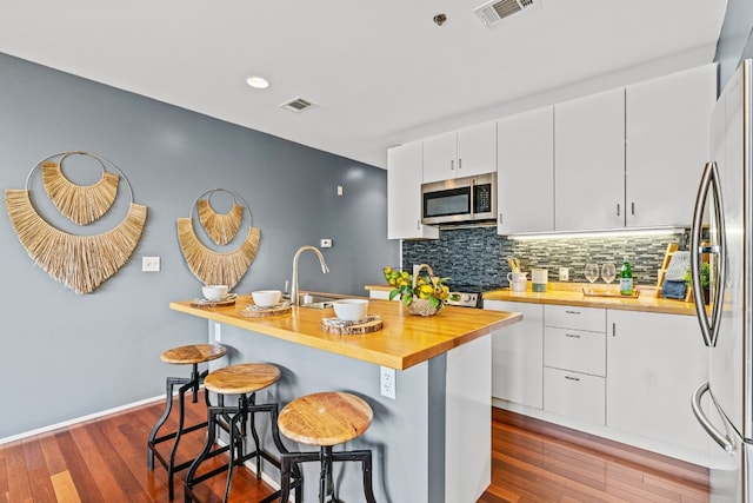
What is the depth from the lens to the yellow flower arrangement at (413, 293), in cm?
168.4
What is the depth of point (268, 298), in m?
1.830
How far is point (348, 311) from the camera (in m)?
1.436
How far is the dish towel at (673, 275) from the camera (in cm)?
236.3
